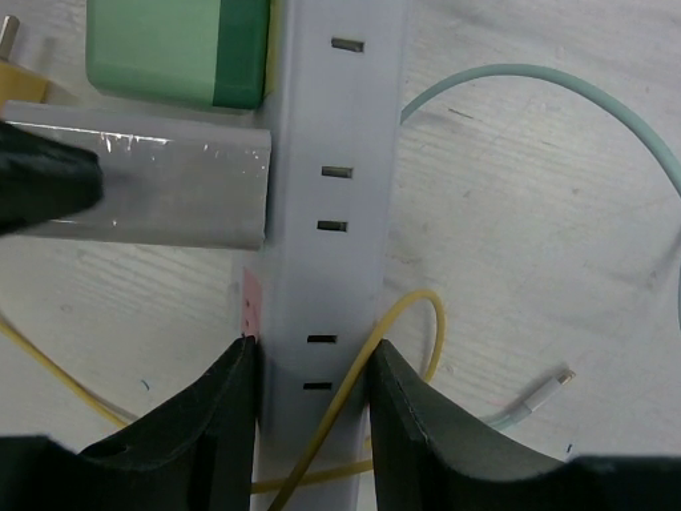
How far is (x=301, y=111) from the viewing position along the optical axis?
0.12 metres

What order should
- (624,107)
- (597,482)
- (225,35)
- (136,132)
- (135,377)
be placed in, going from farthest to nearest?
1. (135,377)
2. (624,107)
3. (225,35)
4. (136,132)
5. (597,482)

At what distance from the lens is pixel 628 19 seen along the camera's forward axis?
0.631 feet

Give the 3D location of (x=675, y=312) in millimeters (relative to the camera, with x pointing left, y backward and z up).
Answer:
(-129, -205, -22)

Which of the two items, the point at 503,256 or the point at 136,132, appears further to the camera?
the point at 503,256

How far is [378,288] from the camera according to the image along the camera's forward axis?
135 mm

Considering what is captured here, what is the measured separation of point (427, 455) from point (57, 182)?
69 mm

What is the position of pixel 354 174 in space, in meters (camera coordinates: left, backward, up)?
(-0.003, -0.127, 0.019)

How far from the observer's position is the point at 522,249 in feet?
0.67

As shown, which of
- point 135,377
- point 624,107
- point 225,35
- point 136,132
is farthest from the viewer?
point 135,377

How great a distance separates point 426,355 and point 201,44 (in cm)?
14.1

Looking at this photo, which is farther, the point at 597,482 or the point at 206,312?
the point at 206,312

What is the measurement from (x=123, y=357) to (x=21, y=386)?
0.164 feet

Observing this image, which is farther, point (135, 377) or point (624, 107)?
point (135, 377)

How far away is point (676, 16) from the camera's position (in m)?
0.19

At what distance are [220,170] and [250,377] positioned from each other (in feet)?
0.16

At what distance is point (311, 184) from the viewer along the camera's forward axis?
12.5 cm

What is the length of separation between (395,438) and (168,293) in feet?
0.47

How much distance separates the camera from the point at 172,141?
0.11 m

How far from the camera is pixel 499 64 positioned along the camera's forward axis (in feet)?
0.64

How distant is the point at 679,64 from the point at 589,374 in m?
0.12

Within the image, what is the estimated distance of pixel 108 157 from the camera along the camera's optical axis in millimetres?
108

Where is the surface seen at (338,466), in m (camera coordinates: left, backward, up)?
(0.001, -0.139, -0.057)
